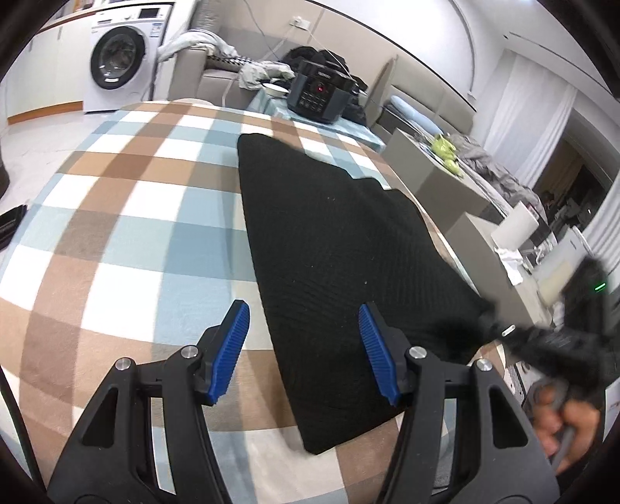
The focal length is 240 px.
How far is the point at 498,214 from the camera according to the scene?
1.267 m

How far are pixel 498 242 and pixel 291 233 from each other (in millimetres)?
543

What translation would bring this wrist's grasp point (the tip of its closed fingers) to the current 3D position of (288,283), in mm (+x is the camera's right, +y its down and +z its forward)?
(-15, 0, 94)

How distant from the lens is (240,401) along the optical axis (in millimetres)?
153

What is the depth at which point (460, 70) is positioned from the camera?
7.210 ft

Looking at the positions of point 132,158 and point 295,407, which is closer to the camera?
point 295,407

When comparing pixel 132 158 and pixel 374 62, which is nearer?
pixel 132 158

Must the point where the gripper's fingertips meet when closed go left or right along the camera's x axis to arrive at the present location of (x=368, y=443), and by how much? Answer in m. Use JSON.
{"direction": "right", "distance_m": 0.058}

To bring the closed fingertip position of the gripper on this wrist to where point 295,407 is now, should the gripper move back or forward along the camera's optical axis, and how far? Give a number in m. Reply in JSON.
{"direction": "forward", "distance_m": 0.025}

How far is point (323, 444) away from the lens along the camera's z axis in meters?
0.137

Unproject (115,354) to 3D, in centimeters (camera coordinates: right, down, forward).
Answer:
(-15.0, 8.6, 13.1)

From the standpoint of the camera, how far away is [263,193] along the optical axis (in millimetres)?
301

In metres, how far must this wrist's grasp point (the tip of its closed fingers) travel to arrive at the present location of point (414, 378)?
0.076

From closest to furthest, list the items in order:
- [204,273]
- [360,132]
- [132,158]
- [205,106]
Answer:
[204,273] → [132,158] → [205,106] → [360,132]

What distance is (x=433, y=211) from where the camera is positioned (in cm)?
90.0

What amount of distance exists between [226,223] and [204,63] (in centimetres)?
164.5

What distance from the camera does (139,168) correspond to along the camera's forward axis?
0.276 metres

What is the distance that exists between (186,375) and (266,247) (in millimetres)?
191

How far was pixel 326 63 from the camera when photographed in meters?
1.636

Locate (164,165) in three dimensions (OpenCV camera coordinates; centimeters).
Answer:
(-20.8, -12.0, 30.1)

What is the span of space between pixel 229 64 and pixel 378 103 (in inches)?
70.95

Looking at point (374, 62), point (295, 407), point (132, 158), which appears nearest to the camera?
point (295, 407)

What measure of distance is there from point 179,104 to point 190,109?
0.049 m

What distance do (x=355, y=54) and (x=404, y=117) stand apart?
91.0 cm

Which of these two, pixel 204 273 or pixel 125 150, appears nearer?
pixel 204 273

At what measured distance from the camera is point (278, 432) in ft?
0.474

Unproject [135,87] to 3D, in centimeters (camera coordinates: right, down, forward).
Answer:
(-137.8, -129.6, 125.1)
